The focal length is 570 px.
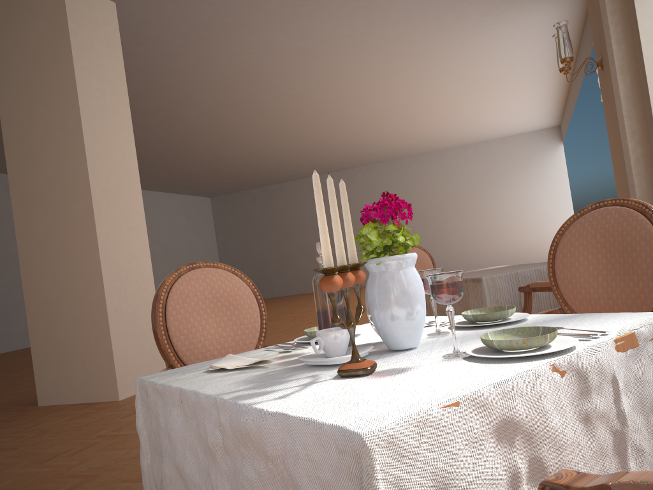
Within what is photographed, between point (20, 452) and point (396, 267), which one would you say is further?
point (20, 452)

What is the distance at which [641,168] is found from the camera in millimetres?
3522

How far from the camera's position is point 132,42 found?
23.4 ft

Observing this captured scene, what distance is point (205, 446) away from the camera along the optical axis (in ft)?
3.06

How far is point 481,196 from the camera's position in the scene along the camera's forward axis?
17782 millimetres

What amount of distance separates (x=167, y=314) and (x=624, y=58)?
10.8 ft

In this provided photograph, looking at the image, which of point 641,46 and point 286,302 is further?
point 286,302

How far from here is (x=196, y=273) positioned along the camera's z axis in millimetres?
1847

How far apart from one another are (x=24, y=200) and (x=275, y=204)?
1534cm

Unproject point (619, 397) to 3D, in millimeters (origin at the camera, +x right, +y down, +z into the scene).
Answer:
(449, 223, 866)

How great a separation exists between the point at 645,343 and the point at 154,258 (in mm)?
17608

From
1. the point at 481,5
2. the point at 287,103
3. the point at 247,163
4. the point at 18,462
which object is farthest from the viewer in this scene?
the point at 247,163

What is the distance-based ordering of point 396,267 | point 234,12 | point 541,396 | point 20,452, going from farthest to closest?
1. point 234,12
2. point 20,452
3. point 396,267
4. point 541,396

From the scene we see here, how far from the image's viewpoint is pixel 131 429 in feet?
11.9

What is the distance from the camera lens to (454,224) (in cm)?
1808

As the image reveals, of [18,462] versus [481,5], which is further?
[481,5]

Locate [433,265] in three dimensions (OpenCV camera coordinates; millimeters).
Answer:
(820, 101, 4340)

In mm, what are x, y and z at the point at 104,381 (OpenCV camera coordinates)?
(-1850, 1084, 4720)

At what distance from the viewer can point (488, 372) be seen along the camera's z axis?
776 mm

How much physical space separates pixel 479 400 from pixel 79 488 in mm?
2521

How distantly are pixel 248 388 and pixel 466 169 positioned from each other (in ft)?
58.5

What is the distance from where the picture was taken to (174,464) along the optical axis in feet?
3.38

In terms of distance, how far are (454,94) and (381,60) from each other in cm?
324
